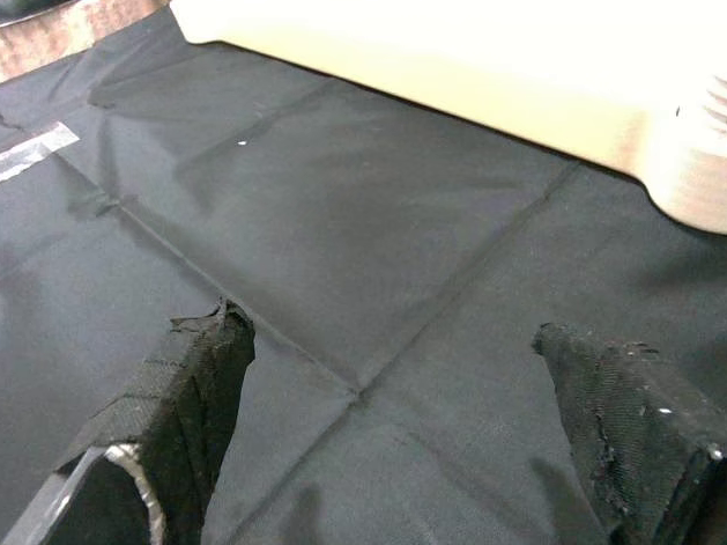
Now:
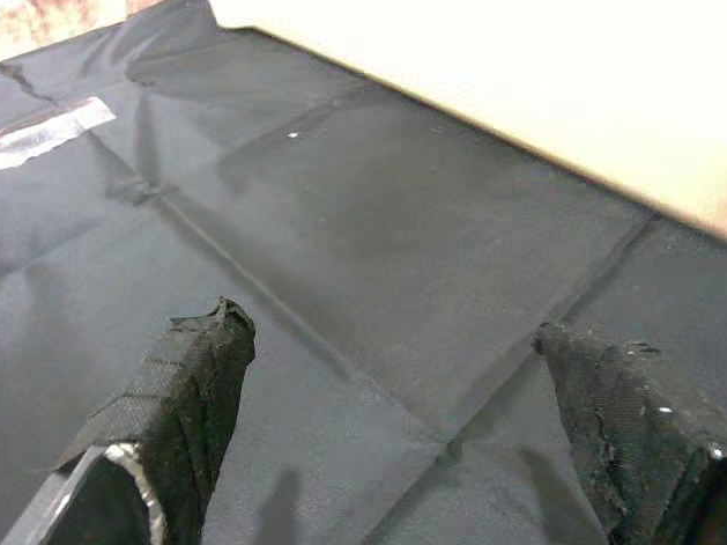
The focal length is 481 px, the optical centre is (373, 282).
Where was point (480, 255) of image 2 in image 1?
[416, 236]
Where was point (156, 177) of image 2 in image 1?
[116, 190]
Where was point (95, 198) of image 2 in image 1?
[60, 214]
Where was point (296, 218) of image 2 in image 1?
[248, 217]
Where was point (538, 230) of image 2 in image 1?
[470, 210]
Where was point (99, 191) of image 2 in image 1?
[63, 207]
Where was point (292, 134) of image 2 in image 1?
[246, 141]
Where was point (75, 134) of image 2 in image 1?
[41, 157]
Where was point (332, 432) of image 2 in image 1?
[277, 404]
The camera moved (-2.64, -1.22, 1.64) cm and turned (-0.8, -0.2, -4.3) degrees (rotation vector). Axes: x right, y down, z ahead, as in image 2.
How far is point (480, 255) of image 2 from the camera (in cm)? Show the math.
Match in image 1: (416, 236)
Lens distortion: small
Corrected for the turn = (416, 236) rotated by (0.8, 0.2, 4.3) degrees = (421, 233)
Shift in x = 421 - 480 = -59 px
Pixels from centre = 421 - 373 = 48 px
Depth = (focal length * move right - pixels from centre * move ahead) / shift = (481 * (-2.64) - 48 * 1.64) / (-59) = (-1269.84 - 78.72) / (-59) = -1348.56 / (-59) = 22.9 cm
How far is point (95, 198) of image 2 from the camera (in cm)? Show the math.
Match in image 1: (60, 214)
Lens distortion: small
Corrected for the turn = (60, 214) rotated by (0.8, 0.2, 4.3) degrees = (68, 184)
Shift in x = 68 - 95 = -27 px
Pixels from centre = 68 - 373 = -305 px
Depth = (focal length * move right - pixels from centre * move ahead) / shift = (481 * (-2.64) - (-305) * 1.64) / (-27) = (-1269.84 - (-500.2)) / (-27) = -769.64 / (-27) = 28.5 cm
